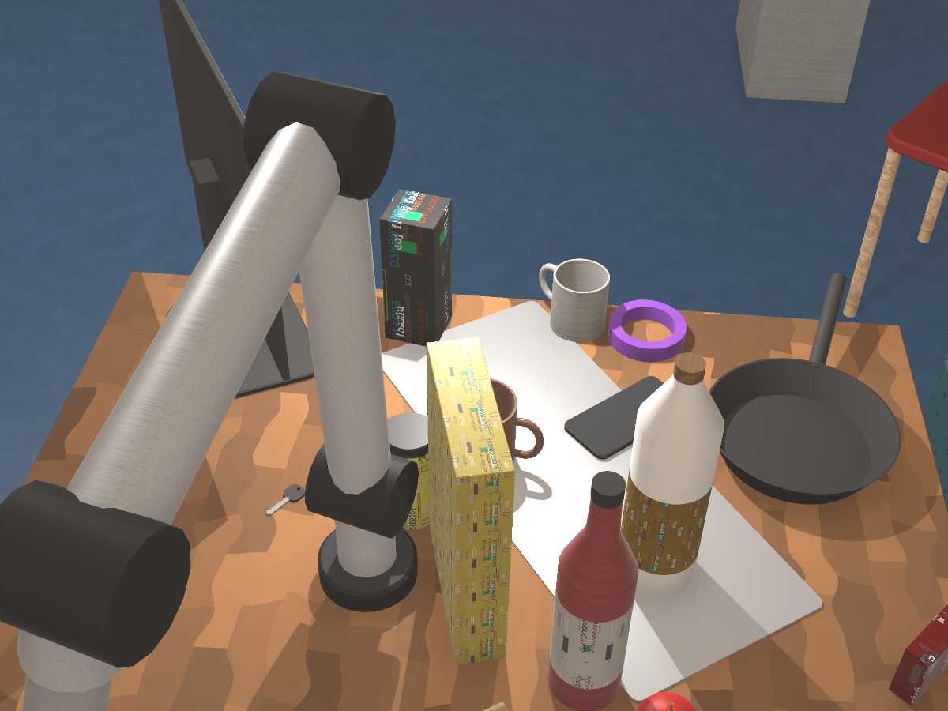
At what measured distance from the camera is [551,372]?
162.1 centimetres

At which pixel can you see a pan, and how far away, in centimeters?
[806,423], 155.2 centimeters

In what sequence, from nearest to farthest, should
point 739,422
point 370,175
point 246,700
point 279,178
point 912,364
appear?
point 279,178, point 370,175, point 246,700, point 739,422, point 912,364

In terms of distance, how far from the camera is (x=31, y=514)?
0.69 metres

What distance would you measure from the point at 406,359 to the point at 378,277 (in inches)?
46.54

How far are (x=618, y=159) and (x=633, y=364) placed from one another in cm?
165.2

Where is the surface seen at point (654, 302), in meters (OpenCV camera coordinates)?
(0.255, -0.074, 1.702)

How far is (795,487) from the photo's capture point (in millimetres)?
1467

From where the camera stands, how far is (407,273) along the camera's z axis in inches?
62.31

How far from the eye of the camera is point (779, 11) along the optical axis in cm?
326.5

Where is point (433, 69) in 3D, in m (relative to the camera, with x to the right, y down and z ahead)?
(-0.120, -0.843, 3.553)

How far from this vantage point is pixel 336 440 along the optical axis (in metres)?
1.17

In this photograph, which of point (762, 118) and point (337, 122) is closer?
point (337, 122)

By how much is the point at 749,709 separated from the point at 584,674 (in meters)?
0.19

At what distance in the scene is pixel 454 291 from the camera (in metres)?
2.76

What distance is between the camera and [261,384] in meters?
1.58

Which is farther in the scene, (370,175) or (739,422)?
(739,422)

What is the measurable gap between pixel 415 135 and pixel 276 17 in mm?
836

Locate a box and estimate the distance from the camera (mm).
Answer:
(469, 498), 1106 mm
